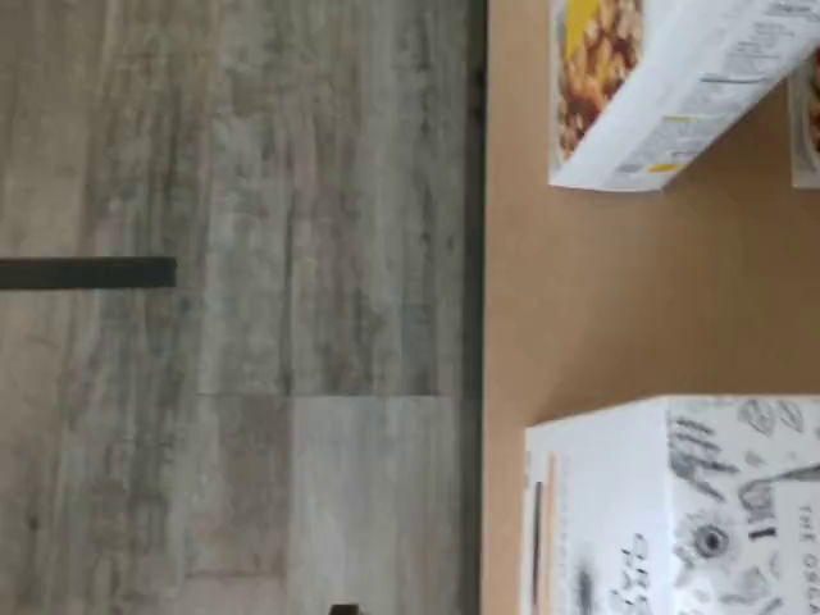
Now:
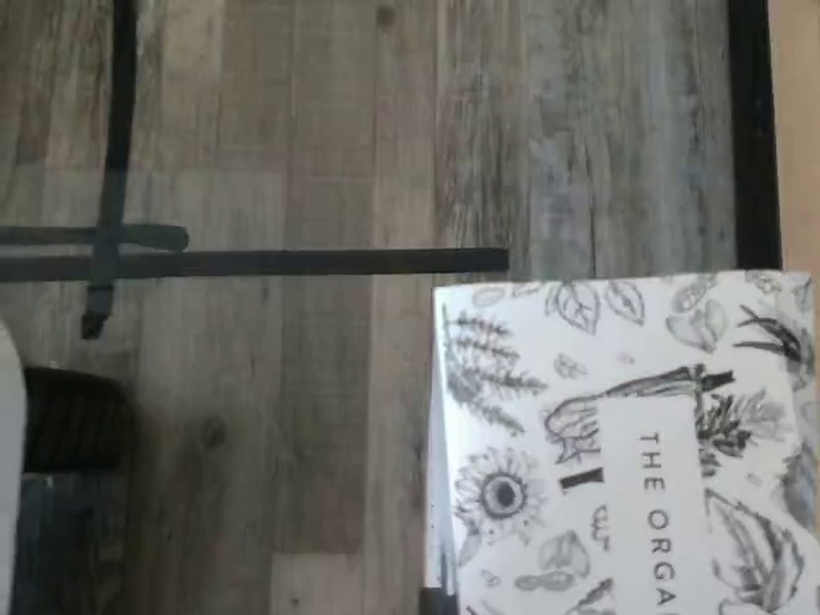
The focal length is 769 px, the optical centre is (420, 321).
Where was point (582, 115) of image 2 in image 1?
[283, 95]
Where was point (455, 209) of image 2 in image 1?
[110, 207]
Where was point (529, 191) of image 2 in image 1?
[210, 187]
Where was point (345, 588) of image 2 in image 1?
out of view
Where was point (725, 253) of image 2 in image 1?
[452, 269]
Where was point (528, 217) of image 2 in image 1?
[206, 219]
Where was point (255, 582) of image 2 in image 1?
out of view
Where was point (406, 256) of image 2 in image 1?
[40, 267]
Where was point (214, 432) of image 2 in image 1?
out of view
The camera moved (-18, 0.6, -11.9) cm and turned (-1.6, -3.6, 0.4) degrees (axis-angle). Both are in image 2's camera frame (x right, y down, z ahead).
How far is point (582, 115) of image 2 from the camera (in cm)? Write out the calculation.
Match in image 1: (283, 95)
Lens distortion: small
Corrected for the turn = (283, 95) rotated by (1.6, 3.6, -0.4) degrees = (330, 74)
Parallax in x = 330 - 582 = -252 px
Pixels from centre = 330 - 420 = -90 px
Depth = (focal length × move right - pixels from centre × move ahead) / parallax = (769 × (-18) - (-90) × (-11.9)) / (-252) = (-13842 - 1071) / (-252) = -14913 / (-252) = 59.2 cm
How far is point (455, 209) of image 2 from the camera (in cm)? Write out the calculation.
Match in image 1: (110, 207)
Lens distortion: small
Corrected for the turn = (110, 207) rotated by (1.6, 3.6, -0.4) degrees = (163, 190)
Parallax in x = 163 - 455 = -292 px
Pixels from centre = 163 - 420 = -257 px
Depth = (focal length × move right - pixels from centre × move ahead) / parallax = (769 × (-18) - (-257) × (-11.9)) / (-292) = (-13842 - 3058.3) / (-292) = -16900.3 / (-292) = 57.9 cm
